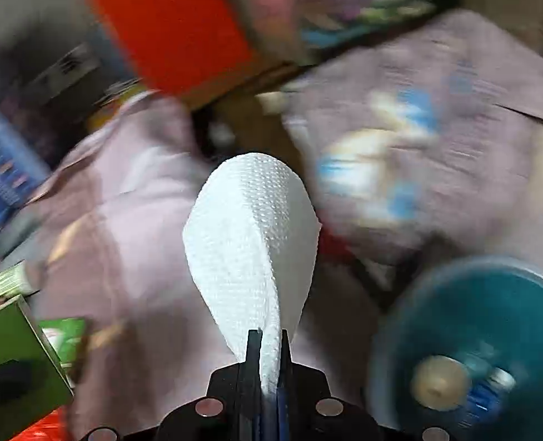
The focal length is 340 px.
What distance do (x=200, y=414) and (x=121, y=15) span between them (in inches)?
24.16

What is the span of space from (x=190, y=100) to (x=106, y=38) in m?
0.436

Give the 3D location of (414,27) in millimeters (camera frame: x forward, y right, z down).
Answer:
(558, 281, -391)

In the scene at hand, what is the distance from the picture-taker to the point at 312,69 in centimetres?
50.0

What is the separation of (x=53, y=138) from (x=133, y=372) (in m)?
0.580

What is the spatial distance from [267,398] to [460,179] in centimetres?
29.7

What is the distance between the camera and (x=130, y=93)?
73.2cm

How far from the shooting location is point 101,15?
0.453 meters

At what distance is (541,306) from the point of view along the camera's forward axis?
0.264 metres

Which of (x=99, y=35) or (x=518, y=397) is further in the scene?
(x=99, y=35)

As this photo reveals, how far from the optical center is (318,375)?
0.091 m

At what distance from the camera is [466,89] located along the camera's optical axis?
1.086 feet

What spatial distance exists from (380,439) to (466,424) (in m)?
0.415

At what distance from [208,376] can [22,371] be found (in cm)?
14.8

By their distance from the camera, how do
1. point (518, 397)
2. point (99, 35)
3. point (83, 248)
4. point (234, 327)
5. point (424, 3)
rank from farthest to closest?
point (99, 35) → point (424, 3) → point (83, 248) → point (518, 397) → point (234, 327)

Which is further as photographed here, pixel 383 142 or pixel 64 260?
pixel 64 260

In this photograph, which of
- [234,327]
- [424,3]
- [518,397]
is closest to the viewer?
[234,327]

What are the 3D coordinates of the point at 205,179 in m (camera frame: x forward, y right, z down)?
(0.392, -0.077, -0.049)

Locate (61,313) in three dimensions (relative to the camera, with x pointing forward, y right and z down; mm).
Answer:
(364, -268, 112)

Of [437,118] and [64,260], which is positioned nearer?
[437,118]

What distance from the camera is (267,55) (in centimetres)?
58.5

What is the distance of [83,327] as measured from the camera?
0.310 metres

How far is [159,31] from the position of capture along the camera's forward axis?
0.514 meters
